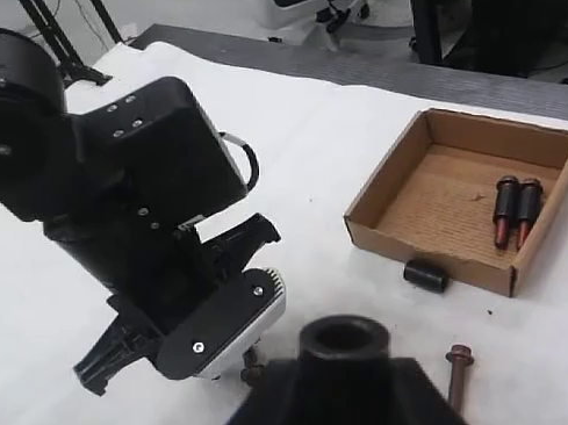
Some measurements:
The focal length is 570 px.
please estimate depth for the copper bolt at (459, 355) 16.3 in
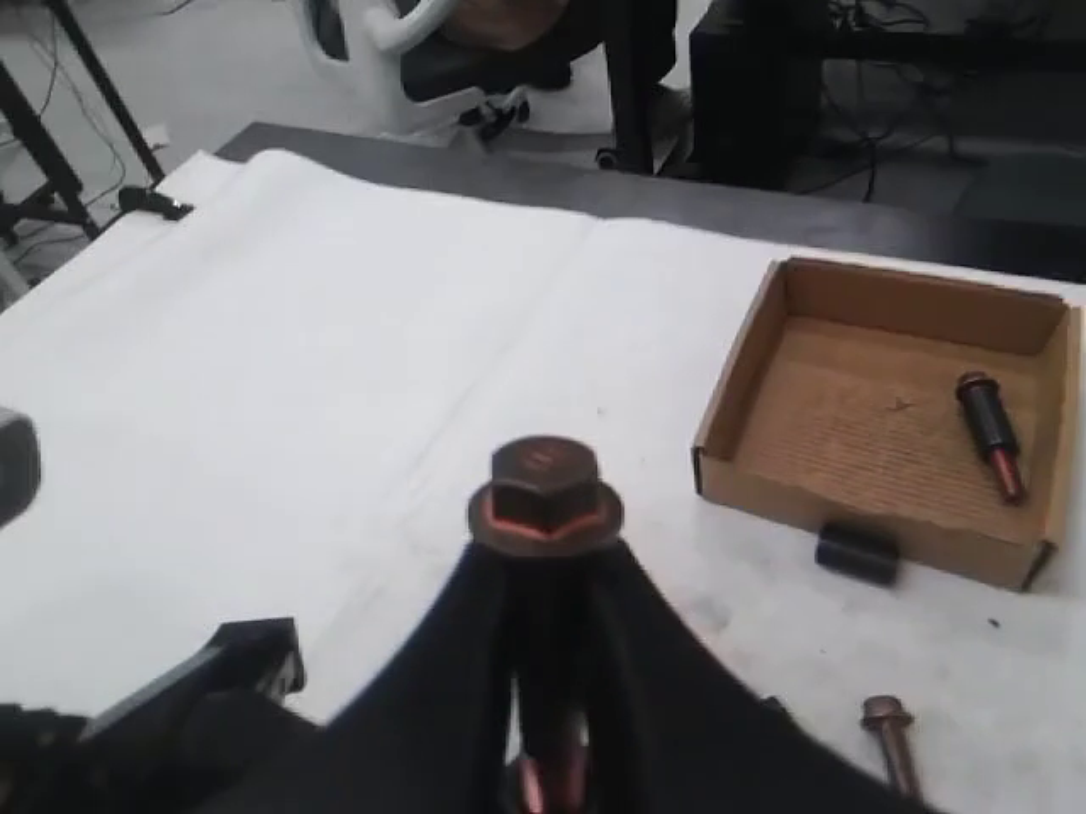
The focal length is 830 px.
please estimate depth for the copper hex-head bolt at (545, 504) 4.1 in
